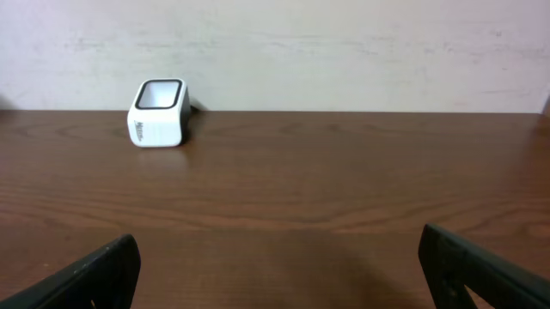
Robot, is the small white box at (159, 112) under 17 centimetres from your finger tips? no
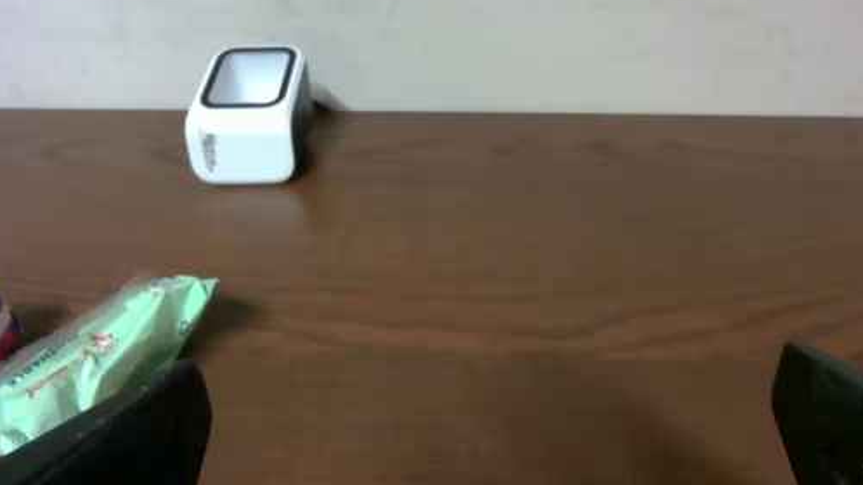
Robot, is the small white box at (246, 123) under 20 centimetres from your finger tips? no
